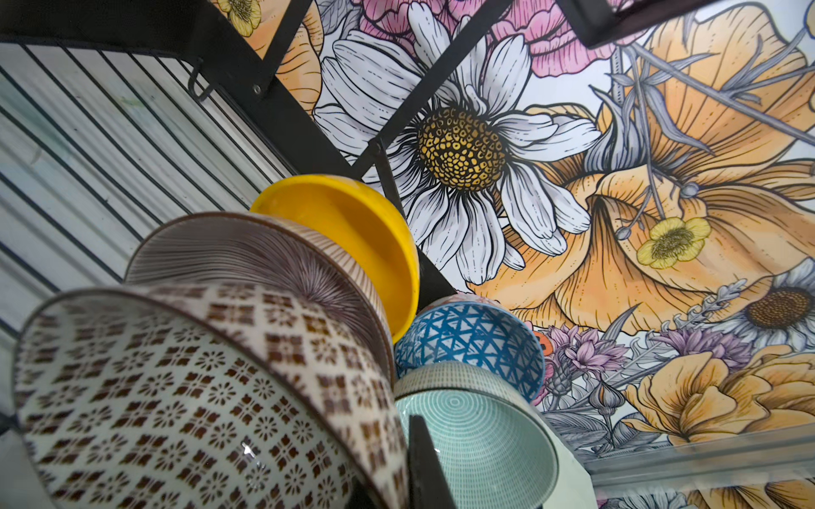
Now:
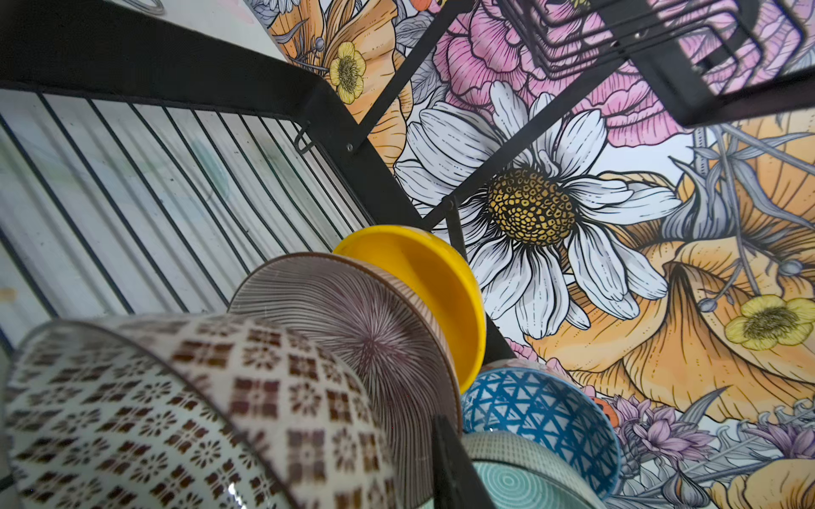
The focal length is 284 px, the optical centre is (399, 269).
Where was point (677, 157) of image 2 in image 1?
[597, 86]
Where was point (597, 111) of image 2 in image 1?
[521, 36]
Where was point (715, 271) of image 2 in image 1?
[629, 200]
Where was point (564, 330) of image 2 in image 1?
[502, 272]
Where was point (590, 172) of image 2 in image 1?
[517, 107]
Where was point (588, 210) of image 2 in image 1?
[517, 148]
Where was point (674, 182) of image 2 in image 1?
[594, 113]
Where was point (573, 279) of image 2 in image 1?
[507, 221]
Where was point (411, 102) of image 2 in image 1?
[322, 32]
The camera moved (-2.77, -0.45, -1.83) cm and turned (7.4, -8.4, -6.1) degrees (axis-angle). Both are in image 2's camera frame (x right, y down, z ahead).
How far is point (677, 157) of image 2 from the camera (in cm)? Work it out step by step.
Match in image 1: (597, 86)
Lens distortion: small, but non-square pixels can throw off triangulation
Depth by eye ≈ 27.2 cm
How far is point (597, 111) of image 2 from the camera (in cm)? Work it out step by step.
Match in image 1: (521, 36)
Lens distortion: small, but non-square pixels can throw off triangulation
Depth by eye ≈ 28.5 cm
